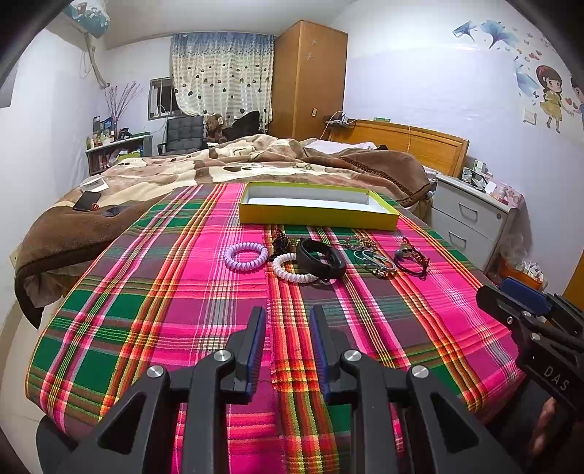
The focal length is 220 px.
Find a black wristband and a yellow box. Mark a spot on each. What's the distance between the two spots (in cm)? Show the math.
Black wristband: at (331, 270), depth ≈ 23.3 cm
Yellow box: at (347, 214), depth ≈ 36.0 cm
Difference in the image plane ≈ 9.8 cm
Depth difference = 36.0 − 23.3 = 12.7 cm
Total distance = √(difference in the image plane² + depth difference²) = √(9.8² + 12.7²) = 16.0 cm
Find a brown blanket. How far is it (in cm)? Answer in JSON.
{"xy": [268, 155], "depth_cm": 121.9}
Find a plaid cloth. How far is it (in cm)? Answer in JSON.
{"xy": [161, 298], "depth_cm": 19.5}
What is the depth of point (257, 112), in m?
2.36
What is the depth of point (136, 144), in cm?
179.4
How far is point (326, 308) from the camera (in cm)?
20.8
